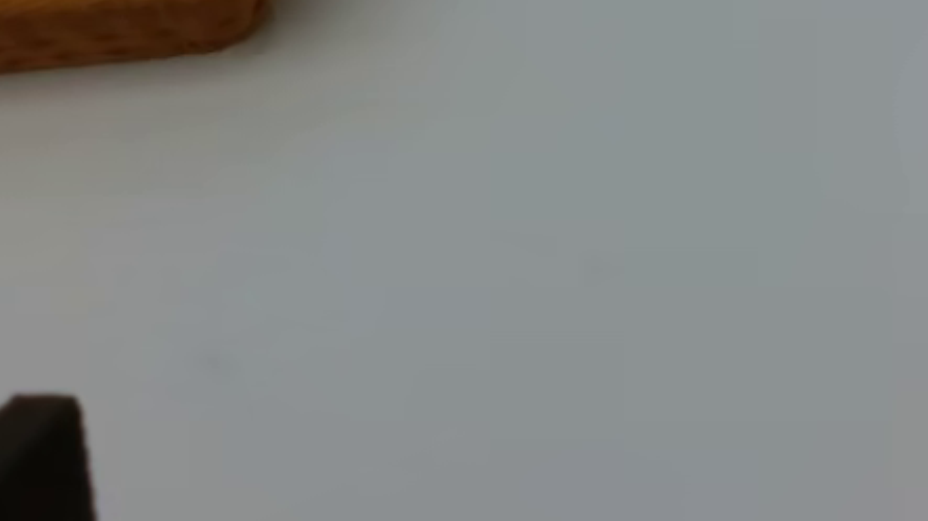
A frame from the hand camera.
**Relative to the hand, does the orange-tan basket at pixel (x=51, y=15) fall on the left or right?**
Left

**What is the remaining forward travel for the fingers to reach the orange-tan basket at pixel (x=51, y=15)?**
38.1 centimeters

